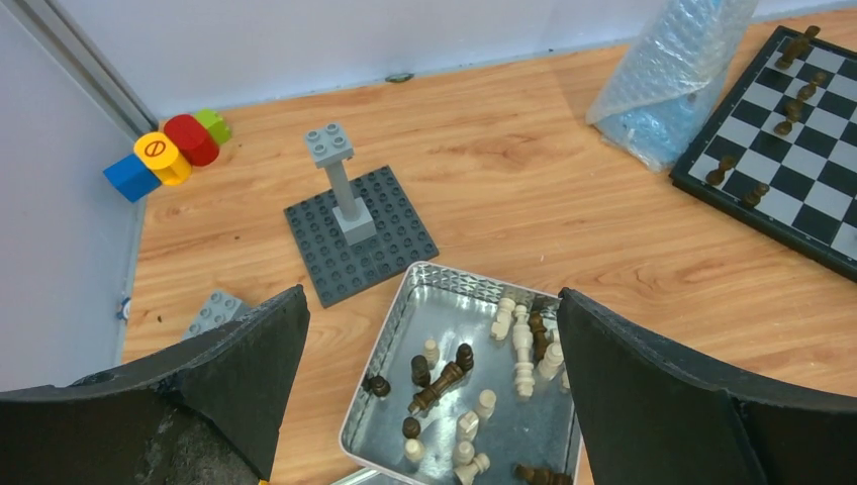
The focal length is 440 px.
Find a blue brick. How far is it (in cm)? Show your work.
Position in the image: (129, 176)
Edges: (118, 190), (144, 166)
Apparent size = √((144 − 118)² + (190 − 166)²) = 35 px
Actual size ≈ 3.7 cm
Distance from the camera = focal length × actual size ÷ apparent size = 440 × 3.7 ÷ 35 = 46.5 cm
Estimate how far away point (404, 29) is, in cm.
54.4
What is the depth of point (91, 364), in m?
0.421
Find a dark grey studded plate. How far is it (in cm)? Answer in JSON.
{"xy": [349, 268], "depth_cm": 44.2}
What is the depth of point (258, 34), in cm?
51.5
